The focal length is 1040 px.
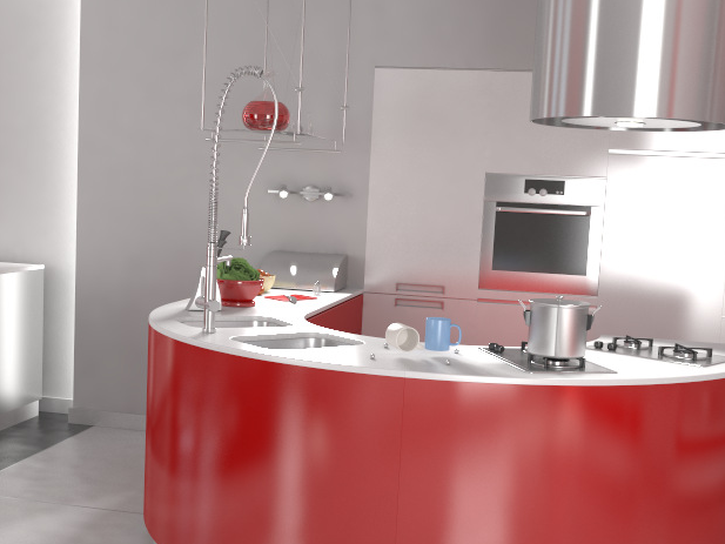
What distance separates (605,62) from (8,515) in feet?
9.60

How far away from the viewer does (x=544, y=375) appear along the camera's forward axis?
10.1 ft

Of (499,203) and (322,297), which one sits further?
(499,203)

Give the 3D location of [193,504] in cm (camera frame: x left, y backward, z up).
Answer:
(57, -347, -78)

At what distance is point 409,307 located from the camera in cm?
547

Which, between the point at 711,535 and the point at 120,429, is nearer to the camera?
the point at 711,535

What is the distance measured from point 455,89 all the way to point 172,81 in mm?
1528

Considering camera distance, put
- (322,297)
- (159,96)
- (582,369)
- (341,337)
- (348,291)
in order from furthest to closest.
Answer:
(159,96)
(348,291)
(322,297)
(341,337)
(582,369)

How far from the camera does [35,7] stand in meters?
5.98

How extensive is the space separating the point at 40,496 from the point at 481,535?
2.28m

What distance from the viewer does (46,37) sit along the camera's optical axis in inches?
235

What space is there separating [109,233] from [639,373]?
11.3 feet

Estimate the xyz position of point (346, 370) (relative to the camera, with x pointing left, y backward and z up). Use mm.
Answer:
(49, -3095, -294)

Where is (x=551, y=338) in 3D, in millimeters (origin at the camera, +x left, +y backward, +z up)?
(-575, -3178, -204)

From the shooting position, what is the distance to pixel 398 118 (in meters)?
5.41

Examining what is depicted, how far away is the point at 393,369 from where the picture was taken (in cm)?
306

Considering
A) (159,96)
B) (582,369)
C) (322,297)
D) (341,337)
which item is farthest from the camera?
(159,96)

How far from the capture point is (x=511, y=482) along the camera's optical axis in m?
3.05

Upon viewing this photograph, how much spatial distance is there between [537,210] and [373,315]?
101 centimetres

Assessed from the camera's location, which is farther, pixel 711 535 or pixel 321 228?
pixel 321 228

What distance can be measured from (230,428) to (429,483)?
2.24ft

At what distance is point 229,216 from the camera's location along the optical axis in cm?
562

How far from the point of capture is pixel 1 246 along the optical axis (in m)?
6.12
